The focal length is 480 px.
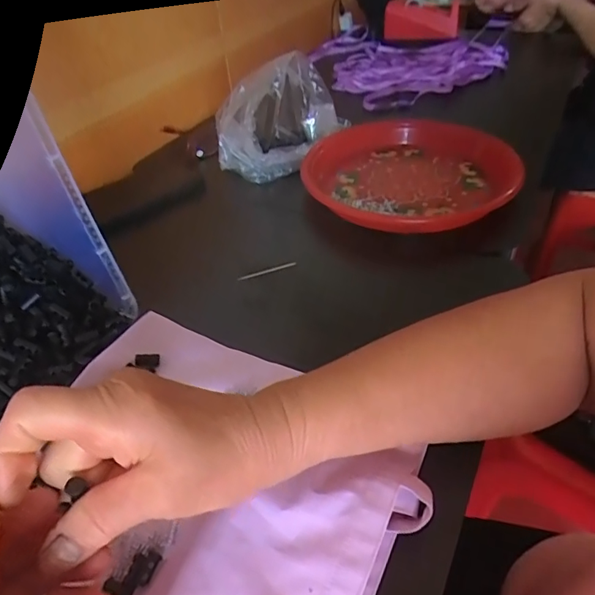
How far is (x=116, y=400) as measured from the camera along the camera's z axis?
0.677ft

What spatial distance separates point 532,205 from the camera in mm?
1070

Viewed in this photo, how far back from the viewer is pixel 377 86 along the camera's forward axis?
30.32 inches

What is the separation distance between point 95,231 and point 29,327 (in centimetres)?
9.2

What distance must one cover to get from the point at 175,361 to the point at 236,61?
2.487ft

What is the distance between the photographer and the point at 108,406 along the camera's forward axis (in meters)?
0.205

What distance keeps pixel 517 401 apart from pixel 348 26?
0.973m

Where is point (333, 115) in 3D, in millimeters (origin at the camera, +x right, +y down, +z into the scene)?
(45, -226, 601)

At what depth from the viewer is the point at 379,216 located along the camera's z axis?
1.556ft

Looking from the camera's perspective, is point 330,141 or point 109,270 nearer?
point 109,270

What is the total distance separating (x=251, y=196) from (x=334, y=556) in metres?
0.422

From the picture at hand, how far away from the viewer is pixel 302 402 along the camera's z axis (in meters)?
0.253

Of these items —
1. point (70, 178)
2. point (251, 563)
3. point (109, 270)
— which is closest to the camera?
point (251, 563)

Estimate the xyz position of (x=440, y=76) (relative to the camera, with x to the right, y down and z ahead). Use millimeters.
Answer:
(225, -347, 763)

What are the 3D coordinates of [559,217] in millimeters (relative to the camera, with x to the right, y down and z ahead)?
(620, -191, 1148)

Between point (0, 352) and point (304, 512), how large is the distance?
0.829ft

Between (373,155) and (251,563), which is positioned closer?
(251,563)

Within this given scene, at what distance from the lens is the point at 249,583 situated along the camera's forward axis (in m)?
0.247

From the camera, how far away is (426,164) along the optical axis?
595 millimetres

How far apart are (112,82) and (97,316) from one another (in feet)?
1.329

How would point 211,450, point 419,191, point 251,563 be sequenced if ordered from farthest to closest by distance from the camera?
point 419,191, point 251,563, point 211,450

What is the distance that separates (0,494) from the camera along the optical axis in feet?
0.689

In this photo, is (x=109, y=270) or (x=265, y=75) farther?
(x=265, y=75)
